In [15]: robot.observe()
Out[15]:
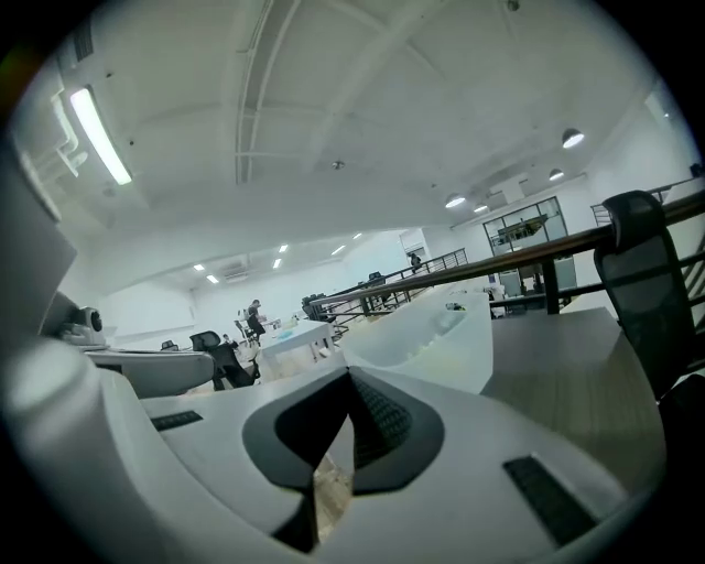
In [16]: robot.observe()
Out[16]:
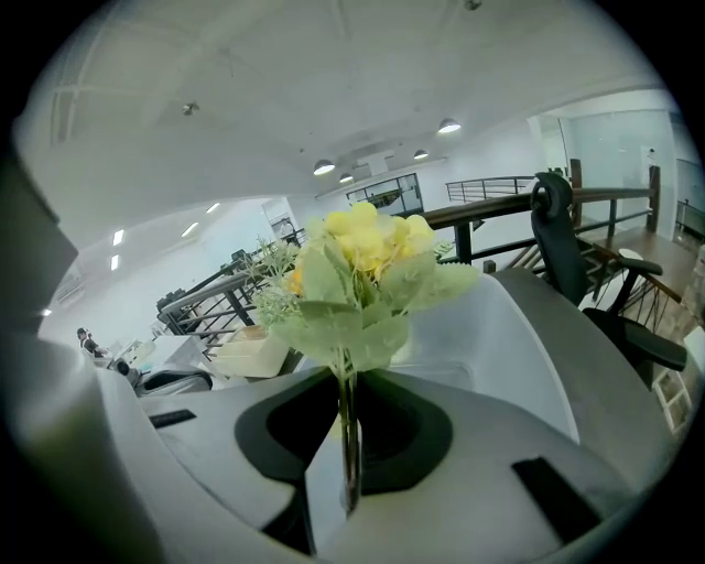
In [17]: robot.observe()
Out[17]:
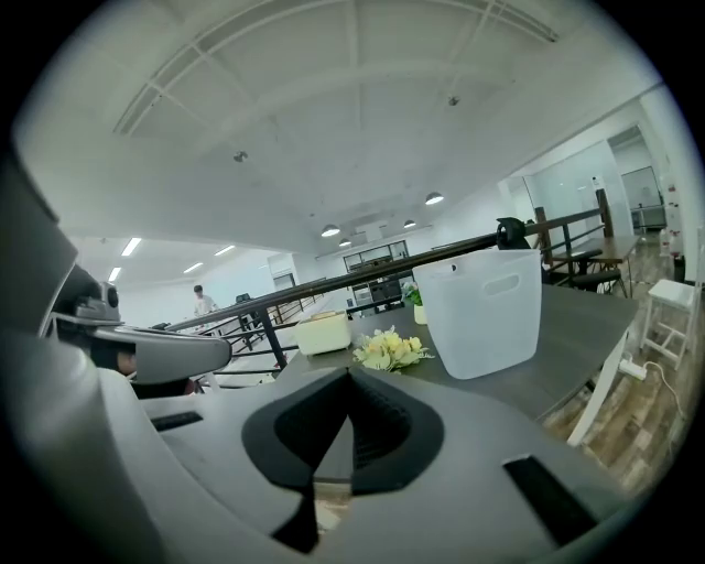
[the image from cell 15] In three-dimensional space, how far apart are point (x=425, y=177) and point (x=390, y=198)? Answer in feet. 3.8 feet
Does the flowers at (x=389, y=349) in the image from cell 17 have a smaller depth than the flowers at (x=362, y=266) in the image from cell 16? nope
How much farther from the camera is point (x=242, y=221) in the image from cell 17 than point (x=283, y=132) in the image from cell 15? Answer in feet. 3.2 feet
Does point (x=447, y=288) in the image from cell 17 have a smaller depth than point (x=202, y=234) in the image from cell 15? yep
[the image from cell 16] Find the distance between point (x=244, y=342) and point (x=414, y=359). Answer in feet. 1.7 feet
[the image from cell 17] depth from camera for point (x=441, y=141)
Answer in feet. 9.2 feet
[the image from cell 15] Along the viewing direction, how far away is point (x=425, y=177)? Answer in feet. 12.1 feet
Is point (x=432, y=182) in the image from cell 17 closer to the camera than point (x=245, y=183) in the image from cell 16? nope
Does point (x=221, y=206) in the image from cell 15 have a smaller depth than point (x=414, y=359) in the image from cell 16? nope
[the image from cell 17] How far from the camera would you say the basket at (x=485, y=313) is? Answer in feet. 0.8 feet
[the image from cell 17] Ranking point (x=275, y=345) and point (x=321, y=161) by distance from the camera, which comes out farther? point (x=321, y=161)
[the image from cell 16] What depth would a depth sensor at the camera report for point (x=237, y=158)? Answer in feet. 7.5 feet
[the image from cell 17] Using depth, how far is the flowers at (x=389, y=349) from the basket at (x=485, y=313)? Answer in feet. 0.7 feet
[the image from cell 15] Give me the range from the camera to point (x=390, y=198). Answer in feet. 12.6 feet
